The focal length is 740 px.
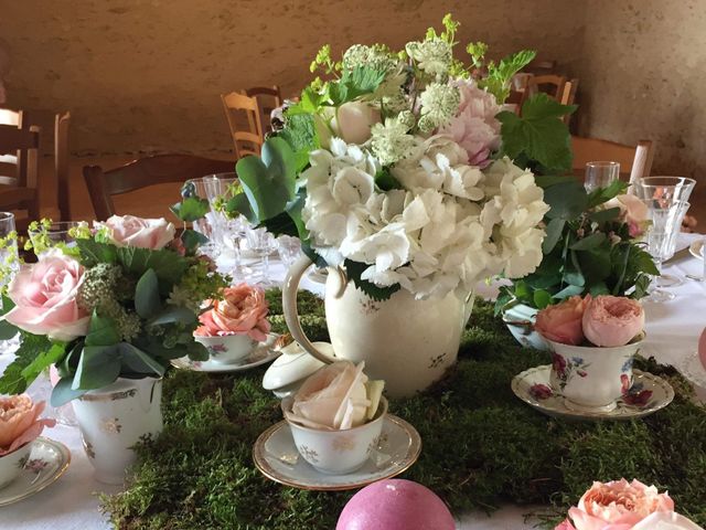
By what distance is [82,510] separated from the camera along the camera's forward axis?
79 cm

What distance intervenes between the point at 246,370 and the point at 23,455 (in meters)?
0.33

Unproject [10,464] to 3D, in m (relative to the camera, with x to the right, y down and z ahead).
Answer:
(-0.37, 0.21, 0.79)

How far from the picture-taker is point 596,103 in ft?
17.9

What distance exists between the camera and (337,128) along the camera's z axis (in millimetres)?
789

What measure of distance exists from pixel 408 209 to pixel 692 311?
2.64 feet

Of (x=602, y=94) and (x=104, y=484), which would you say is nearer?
(x=104, y=484)

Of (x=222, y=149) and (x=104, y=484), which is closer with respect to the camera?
(x=104, y=484)

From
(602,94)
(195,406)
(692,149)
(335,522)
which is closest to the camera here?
(335,522)

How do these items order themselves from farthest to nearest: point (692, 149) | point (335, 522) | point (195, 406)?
point (692, 149) → point (195, 406) → point (335, 522)

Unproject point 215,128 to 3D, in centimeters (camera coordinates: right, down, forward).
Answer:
(-111, -110, 598)

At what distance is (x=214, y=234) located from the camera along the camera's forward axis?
1.47 m

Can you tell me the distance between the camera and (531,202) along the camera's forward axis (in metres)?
0.78

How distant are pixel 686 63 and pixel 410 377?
4166mm

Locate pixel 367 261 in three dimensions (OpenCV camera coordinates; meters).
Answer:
(0.01, 0.00, 0.75)

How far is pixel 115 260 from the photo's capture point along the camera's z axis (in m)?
0.79

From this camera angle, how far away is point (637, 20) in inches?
191

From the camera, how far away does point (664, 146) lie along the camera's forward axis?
468 cm

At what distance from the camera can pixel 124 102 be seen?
228 inches

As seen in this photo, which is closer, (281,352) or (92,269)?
(92,269)

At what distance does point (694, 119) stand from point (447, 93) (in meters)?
4.17

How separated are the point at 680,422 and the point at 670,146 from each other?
4.21 metres

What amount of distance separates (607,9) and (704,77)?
1.31 meters
